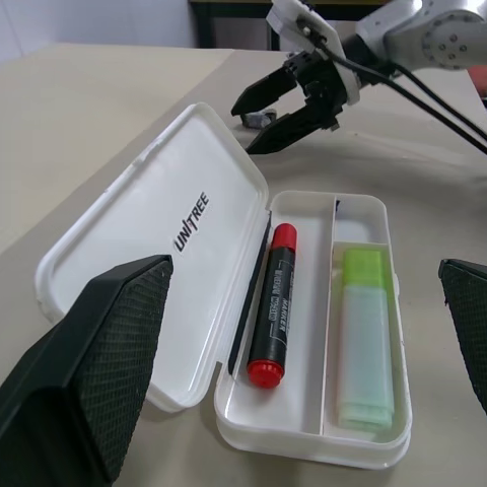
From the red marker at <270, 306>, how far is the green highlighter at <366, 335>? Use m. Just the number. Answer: 0.051
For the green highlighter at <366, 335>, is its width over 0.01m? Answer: Yes
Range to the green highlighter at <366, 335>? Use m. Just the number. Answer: 0.199
